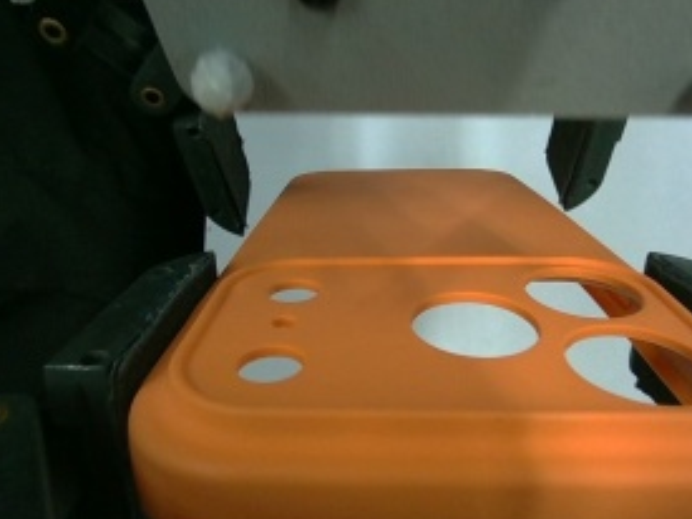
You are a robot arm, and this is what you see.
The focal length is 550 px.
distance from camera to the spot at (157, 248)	28.5 centimetres
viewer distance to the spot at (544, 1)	8.2 centimetres
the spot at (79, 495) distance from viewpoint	6.6 centimetres
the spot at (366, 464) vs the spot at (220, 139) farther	the spot at (220, 139)
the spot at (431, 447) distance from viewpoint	5.3 centimetres
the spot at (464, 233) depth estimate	9.8 centimetres
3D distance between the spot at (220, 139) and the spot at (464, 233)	7.1 centimetres
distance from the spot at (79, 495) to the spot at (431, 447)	4.3 centimetres
